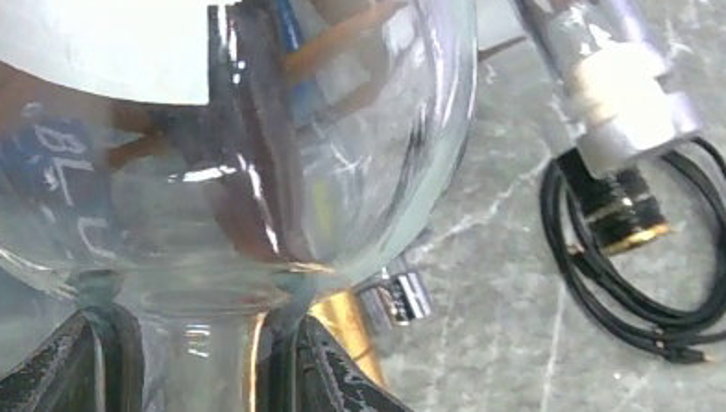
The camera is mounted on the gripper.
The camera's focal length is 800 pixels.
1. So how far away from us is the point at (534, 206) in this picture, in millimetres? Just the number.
542
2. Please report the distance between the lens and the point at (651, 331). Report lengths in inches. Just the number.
21
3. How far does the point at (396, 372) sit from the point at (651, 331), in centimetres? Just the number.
19
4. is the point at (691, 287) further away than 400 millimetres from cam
Yes.
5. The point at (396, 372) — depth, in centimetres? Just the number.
45
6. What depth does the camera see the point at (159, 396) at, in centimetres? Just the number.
12
